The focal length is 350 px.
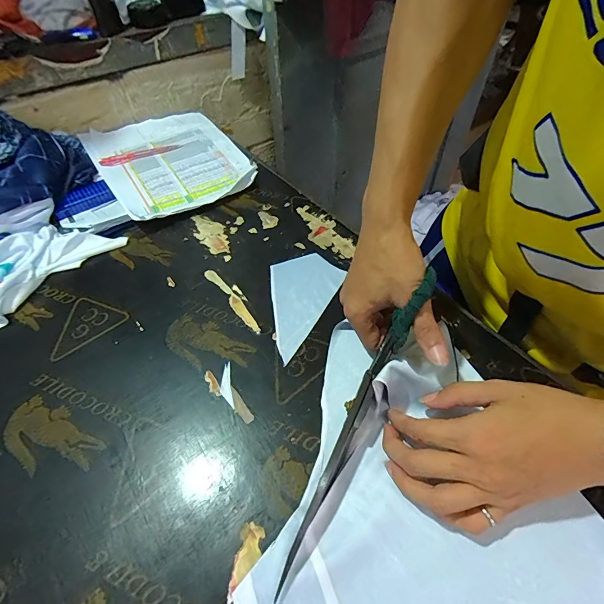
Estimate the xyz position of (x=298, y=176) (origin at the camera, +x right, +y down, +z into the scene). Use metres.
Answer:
(-0.008, -0.322, 0.908)

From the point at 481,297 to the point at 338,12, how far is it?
0.536 metres

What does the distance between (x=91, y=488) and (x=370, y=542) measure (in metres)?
0.241

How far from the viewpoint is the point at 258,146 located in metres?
0.873

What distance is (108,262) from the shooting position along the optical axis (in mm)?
492

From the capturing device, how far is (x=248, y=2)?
65.2 centimetres

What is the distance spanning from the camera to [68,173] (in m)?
0.540

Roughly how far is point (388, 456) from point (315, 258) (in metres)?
0.265

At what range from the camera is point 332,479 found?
28.9 centimetres

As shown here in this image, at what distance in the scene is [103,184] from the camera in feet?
1.880

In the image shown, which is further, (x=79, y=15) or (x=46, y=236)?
(x=79, y=15)

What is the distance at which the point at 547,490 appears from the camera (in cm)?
25.2

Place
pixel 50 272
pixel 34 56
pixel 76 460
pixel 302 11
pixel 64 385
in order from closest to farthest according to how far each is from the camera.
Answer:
pixel 76 460, pixel 64 385, pixel 50 272, pixel 34 56, pixel 302 11

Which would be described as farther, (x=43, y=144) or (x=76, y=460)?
(x=43, y=144)

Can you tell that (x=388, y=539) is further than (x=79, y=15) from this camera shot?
No

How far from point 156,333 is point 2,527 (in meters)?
0.208

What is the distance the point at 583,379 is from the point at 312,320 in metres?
0.293

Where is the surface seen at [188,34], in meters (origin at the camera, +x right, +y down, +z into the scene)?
(-0.205, -0.484, 0.637)

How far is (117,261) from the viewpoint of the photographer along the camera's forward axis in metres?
0.491

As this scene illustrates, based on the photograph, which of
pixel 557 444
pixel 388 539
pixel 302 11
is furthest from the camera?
pixel 302 11

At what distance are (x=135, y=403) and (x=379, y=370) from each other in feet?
0.801

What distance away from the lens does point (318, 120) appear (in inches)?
32.99

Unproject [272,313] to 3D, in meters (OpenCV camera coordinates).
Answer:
(-0.035, 0.014, 0.420)
